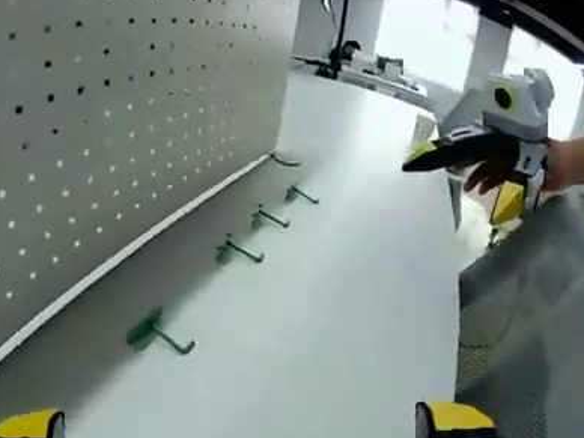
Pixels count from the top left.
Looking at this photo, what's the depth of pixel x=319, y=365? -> 24.2 cm
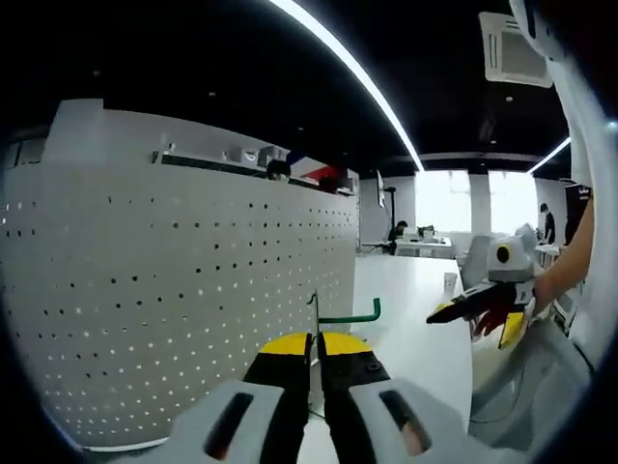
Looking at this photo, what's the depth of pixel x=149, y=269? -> 15.8 cm
